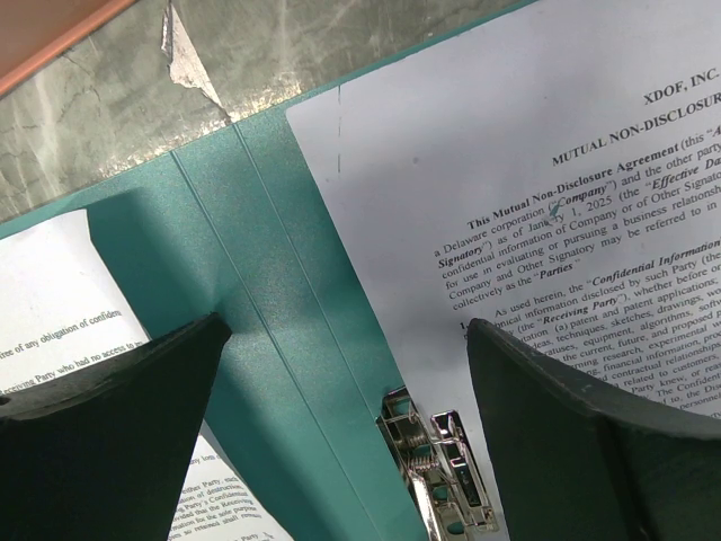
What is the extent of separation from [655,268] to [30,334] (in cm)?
21.2

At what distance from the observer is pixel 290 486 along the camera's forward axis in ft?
0.585

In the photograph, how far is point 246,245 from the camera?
140 mm

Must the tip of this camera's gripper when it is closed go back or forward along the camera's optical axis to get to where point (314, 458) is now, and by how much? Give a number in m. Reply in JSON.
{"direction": "forward", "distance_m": 0.023}

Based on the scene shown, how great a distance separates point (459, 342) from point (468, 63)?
0.286 ft

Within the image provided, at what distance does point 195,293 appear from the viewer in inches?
5.77

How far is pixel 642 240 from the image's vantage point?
5.41 inches

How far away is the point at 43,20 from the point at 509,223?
134mm

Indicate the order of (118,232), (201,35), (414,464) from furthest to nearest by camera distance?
1. (414,464)
2. (118,232)
3. (201,35)

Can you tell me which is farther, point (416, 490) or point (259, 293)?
point (416, 490)

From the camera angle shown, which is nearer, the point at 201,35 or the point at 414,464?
the point at 201,35

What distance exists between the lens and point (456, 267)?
0.465ft

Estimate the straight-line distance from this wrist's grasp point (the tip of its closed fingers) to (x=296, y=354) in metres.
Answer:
0.020

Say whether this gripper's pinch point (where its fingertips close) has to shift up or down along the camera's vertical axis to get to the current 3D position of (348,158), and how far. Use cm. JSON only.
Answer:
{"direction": "up", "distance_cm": 5.1}

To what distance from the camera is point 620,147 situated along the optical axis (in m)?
0.127

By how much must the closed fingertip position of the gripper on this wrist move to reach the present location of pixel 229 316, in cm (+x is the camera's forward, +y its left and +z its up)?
(0.0, 3.8, 0.3)

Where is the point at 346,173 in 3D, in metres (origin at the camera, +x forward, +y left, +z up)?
(0.131, 0.004, 0.030)

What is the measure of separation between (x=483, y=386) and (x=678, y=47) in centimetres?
10.6

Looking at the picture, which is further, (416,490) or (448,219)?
(416,490)

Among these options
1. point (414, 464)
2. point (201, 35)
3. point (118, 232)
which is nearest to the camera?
point (201, 35)

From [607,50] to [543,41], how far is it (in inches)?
0.70

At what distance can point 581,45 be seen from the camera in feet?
0.386

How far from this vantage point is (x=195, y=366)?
127 millimetres

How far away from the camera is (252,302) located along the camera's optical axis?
5.81 inches

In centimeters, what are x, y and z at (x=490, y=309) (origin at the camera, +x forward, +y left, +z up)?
(14.7, -4.4, -1.2)

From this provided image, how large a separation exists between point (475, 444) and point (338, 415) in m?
0.054

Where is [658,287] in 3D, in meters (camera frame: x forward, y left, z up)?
(0.143, -0.098, -0.005)
